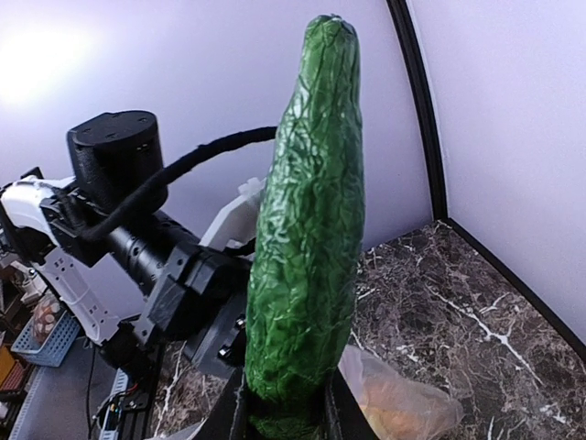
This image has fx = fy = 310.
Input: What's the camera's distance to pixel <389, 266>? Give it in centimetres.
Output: Somewhere near 62.6 cm.
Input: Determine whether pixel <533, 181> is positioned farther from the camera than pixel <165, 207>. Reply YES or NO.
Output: NO.
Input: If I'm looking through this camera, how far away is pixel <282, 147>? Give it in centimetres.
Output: I'd estimate 7.1 cm.
